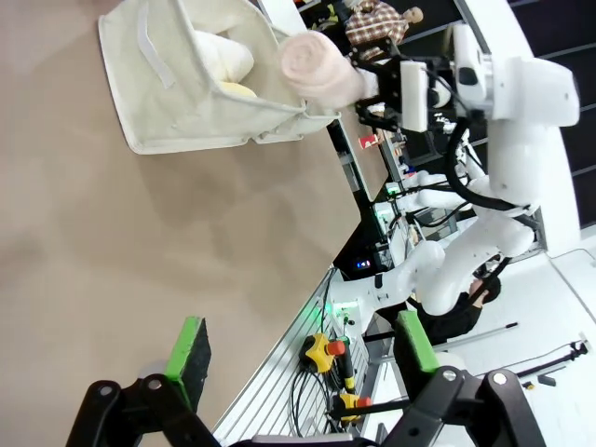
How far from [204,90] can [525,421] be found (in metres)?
0.352

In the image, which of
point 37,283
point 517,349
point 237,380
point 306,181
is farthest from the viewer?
point 517,349

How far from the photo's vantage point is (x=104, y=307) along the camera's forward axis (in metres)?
0.276

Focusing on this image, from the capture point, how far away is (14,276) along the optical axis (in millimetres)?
203

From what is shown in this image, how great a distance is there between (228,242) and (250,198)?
0.371ft

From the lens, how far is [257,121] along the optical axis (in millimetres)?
474

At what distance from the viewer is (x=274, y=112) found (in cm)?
45.8

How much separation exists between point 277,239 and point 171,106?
330mm

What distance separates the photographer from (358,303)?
1043 mm

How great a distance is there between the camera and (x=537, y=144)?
1.227 ft

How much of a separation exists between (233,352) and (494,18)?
15.775 feet

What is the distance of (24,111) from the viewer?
236mm

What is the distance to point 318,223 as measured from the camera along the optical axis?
2.664ft

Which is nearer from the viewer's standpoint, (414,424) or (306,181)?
(414,424)

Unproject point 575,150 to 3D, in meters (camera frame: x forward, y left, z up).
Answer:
(3.221, -3.612, 1.021)

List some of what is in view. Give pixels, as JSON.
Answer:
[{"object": "pale yellow towel", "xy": [235, 90]}]

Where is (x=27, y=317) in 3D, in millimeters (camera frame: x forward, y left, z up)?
(203, 218, -71)

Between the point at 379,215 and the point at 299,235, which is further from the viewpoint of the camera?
the point at 379,215
